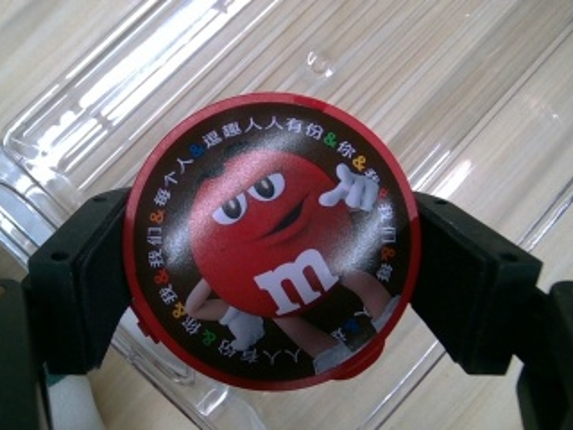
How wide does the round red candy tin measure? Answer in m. ~0.058 meters
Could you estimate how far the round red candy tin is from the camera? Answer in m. ~0.075 meters
